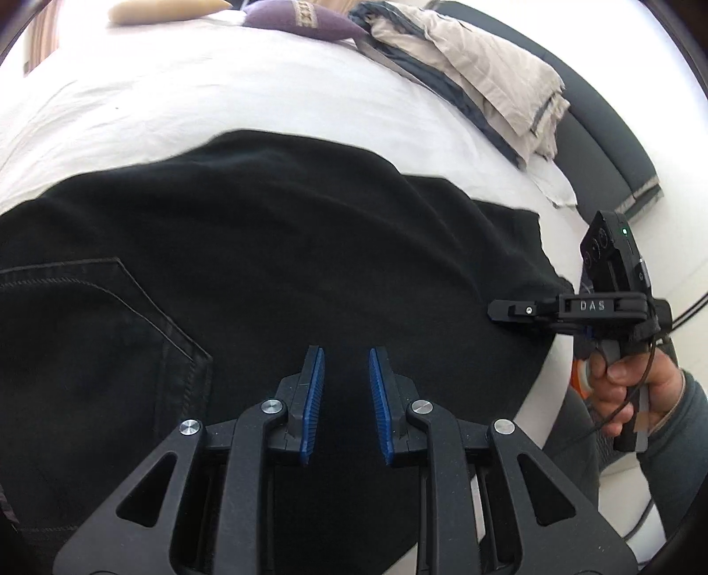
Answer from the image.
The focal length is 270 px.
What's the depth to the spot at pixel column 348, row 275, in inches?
6.6in.
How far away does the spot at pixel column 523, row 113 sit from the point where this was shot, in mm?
637mm.
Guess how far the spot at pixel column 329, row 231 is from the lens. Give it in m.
0.170m.
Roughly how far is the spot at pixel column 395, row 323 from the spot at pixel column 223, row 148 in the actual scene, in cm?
16.7cm.
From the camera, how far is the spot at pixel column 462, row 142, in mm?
537mm.
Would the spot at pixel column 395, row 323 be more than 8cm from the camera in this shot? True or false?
True.
